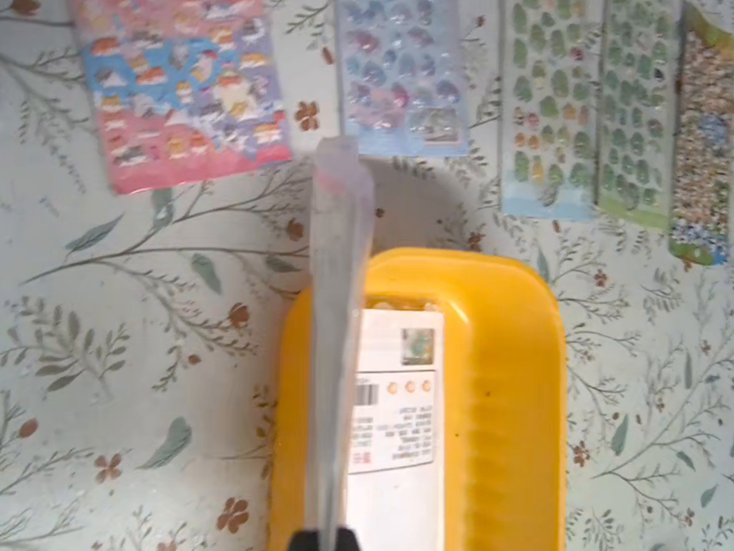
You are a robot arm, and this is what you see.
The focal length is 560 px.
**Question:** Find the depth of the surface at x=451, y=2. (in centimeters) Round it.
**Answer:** 36 cm.

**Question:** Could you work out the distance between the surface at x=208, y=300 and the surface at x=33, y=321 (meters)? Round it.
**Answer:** About 0.08 m.

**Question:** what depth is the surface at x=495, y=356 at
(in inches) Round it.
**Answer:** 14 in, roughly.

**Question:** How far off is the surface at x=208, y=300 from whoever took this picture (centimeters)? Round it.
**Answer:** The camera is 27 cm from the surface at x=208, y=300.

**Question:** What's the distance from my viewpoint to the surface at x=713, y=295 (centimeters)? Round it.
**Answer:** Looks like 56 cm.

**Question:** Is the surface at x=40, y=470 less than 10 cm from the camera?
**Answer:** no

